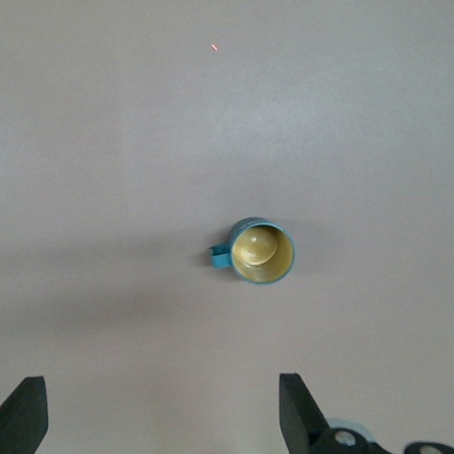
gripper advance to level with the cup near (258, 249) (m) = 0.42
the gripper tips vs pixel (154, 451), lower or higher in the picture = higher
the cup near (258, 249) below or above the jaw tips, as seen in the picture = above
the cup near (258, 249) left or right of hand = right
